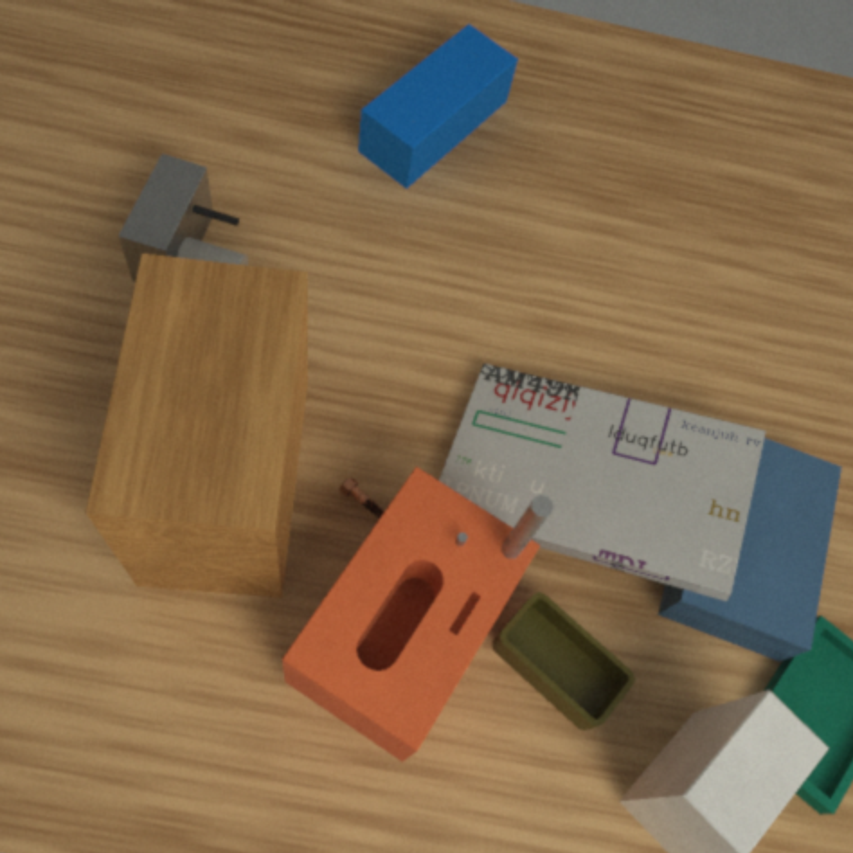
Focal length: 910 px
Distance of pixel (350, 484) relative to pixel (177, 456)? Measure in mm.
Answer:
137
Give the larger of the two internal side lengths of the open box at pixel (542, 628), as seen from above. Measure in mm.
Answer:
61
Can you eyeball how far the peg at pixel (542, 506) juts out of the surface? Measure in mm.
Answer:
64
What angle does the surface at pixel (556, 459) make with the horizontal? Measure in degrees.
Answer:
14
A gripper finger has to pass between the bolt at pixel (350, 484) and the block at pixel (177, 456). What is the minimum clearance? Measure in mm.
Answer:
24
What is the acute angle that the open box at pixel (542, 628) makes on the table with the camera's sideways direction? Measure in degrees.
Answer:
42
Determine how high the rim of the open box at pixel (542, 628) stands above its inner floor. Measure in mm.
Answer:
20
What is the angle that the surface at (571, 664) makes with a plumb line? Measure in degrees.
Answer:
90
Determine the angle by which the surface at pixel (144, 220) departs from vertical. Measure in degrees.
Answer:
90
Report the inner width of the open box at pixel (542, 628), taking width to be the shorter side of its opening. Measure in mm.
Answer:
29
